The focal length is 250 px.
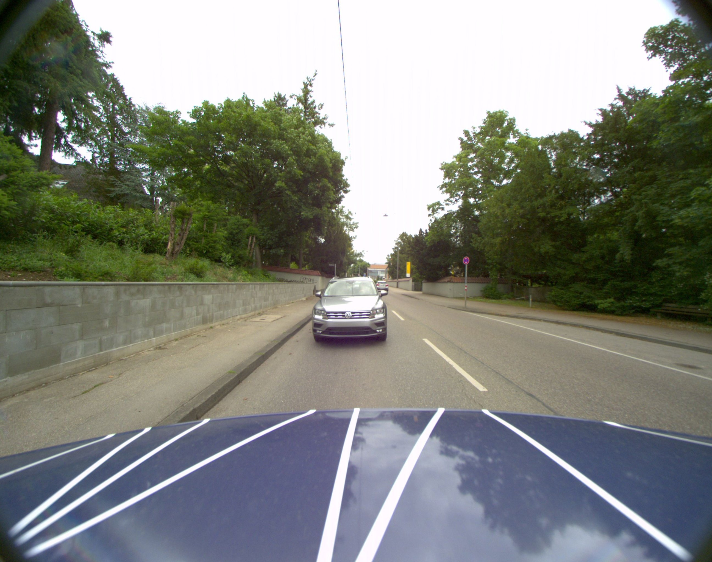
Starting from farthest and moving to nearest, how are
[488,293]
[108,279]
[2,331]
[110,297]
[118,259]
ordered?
[488,293] > [118,259] > [108,279] > [110,297] > [2,331]

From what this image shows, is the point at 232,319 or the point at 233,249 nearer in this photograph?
the point at 232,319

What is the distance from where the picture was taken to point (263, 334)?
7.02 meters

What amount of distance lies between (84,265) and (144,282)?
1179 mm

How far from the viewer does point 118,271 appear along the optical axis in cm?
625

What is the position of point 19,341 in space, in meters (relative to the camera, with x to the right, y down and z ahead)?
(-3.89, 0.67, 2.88)

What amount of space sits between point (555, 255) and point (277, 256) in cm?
1880

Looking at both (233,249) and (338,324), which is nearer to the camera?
(338,324)

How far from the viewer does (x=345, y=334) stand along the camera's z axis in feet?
17.9

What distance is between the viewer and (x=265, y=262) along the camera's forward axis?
77.7 ft

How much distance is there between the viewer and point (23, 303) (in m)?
2.91

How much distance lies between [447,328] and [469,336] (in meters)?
1.21

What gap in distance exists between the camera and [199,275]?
8389mm

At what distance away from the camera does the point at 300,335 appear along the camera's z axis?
7595 millimetres

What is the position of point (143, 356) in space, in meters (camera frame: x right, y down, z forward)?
(-3.89, 1.32, 4.54)

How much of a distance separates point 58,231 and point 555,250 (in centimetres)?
1999

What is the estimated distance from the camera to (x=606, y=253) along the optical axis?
1172 cm

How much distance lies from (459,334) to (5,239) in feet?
35.4

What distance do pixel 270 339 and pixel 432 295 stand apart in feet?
75.8

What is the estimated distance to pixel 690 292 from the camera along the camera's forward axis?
390 inches

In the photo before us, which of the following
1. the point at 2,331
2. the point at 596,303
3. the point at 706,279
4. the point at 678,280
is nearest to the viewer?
the point at 2,331

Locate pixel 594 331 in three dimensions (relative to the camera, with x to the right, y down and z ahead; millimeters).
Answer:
(8204, 1645, 8639)

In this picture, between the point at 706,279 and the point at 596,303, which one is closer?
the point at 706,279
